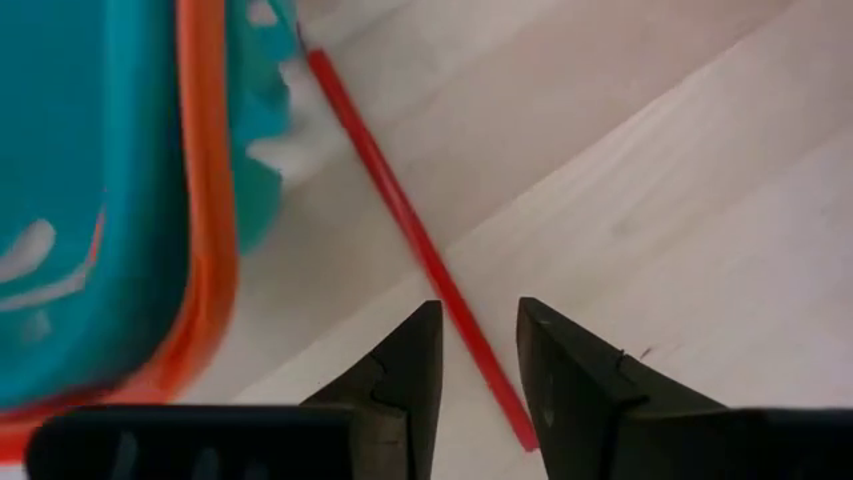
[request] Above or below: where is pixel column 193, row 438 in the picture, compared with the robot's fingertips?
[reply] Below.
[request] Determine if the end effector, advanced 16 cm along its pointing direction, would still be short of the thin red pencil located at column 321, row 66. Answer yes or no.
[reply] No.
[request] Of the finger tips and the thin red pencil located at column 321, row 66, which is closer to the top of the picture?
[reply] The thin red pencil located at column 321, row 66.
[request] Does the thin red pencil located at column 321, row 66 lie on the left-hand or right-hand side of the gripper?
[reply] Left.
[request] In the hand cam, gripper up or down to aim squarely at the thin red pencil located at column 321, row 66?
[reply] Up.
